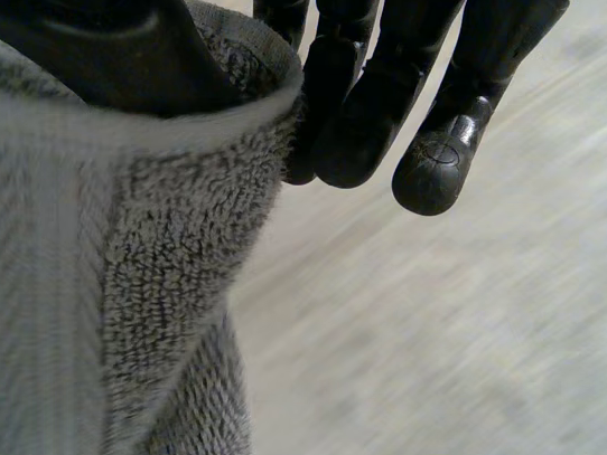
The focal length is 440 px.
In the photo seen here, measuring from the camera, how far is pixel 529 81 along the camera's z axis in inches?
28.19

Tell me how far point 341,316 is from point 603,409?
32.1 centimetres

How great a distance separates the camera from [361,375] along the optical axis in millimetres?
556

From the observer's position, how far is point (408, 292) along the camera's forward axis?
594 mm

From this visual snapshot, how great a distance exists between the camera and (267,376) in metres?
0.562

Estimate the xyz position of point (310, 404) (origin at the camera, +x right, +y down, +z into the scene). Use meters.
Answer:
(0.009, 0.217, 0.546)

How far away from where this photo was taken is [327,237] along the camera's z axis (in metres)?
0.630

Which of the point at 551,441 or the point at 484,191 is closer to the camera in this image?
the point at 551,441

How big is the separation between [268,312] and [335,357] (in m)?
0.105

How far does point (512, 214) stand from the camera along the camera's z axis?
629 mm

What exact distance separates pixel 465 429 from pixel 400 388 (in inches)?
3.34

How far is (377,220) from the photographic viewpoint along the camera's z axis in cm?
63.6

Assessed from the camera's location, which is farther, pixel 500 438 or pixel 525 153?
pixel 525 153

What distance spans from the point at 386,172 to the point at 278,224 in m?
0.181

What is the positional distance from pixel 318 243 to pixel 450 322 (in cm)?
20.2

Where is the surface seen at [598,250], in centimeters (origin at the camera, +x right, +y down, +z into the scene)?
(39.6, 3.2, 60.2)

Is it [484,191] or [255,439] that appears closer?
[255,439]

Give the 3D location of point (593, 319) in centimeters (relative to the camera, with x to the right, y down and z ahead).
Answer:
(36.5, 11.6, 56.8)

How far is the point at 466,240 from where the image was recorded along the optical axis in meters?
0.618

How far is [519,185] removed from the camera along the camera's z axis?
647 mm

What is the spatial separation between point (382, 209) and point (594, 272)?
0.287m
